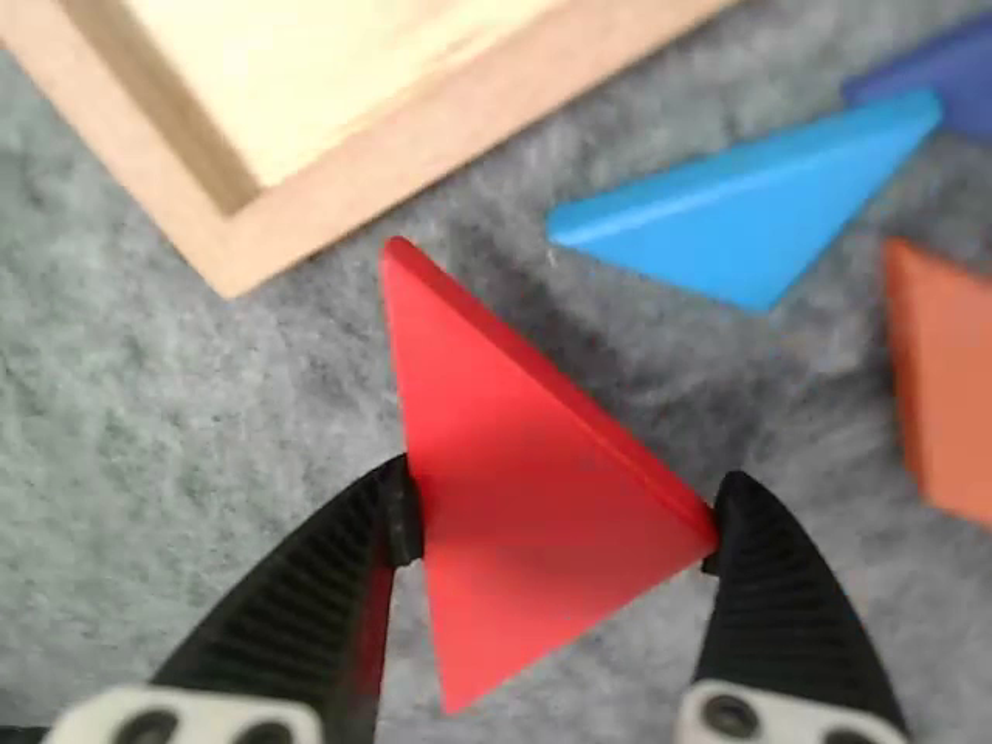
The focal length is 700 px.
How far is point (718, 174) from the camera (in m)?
0.091
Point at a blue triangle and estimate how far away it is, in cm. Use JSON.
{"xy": [760, 208], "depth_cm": 9.1}
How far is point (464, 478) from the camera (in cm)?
11.1
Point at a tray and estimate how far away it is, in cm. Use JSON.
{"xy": [310, 202], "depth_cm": 9.7}
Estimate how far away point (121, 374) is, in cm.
12.6
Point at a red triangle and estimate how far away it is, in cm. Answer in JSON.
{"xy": [512, 451], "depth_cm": 10.6}
